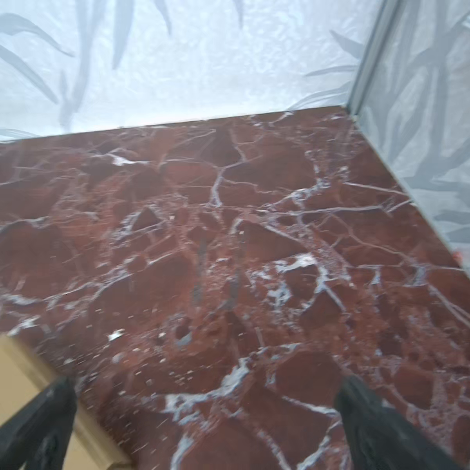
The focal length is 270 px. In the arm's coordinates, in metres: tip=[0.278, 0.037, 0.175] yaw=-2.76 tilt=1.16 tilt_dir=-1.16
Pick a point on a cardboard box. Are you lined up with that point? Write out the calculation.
Cardboard box: pixel (5, 377)
Going straight down, the gripper lands at: (214, 438)
Gap right in the picture ≈ -0.176 m
Gap up in the picture ≈ 0.034 m
Picture right, in the arm's axes = (cos(yaw), sin(yaw)) = (cos(-2.76), sin(-2.76)) = (-0.928, -0.372)
Picture up, in the arm's axes = (-sin(yaw), cos(yaw)) = (0.372, -0.928)
Move = gap right × picture right + gap up × picture up = -0.176 × (-0.928, -0.372) + 0.034 × (0.372, -0.928) = (0.176, 0.034) m
Target = tip + move = (0.278, 0.037) + (0.176, 0.034) = (0.454, 0.071) m
Length of the move = √(0.176² + 0.034²) = 0.179 m
Lined up (within 0.02 m)? 0.179 ≥ 0.02, so no
